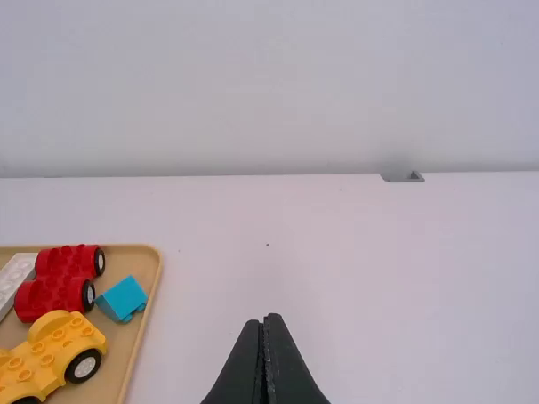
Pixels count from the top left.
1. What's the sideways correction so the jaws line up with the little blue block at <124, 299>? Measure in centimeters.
12.6 centimeters to the left to line up with the little blue block at <124, 299>.
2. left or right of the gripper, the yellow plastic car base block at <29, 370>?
Left for the yellow plastic car base block at <29, 370>.
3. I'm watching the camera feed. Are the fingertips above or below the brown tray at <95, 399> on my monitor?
In the shot, the fingertips are above the brown tray at <95, 399>.
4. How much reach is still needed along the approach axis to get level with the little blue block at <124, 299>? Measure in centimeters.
Approx. 17.8 centimeters.
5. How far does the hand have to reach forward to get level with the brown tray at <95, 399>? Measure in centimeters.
The brown tray at <95, 399> is 10.1 centimeters ahead.
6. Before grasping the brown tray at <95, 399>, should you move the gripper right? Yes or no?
No
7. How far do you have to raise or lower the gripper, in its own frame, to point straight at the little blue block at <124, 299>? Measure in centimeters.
For the arm to point straight at the little blue block at <124, 299>, its up/down shift in the end effector's frame is 14.0 centimeters down.
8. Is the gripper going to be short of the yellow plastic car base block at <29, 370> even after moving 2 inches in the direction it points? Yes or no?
Yes
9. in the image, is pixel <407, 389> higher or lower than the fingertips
Pixel <407, 389> is lower in the image.
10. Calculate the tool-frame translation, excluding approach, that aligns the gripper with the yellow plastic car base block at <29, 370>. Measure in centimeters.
Aligning the claw with the yellow plastic car base block at <29, 370> in the gripper's frame takes 16.9 centimeters to the left and 14.2 centimeters down.
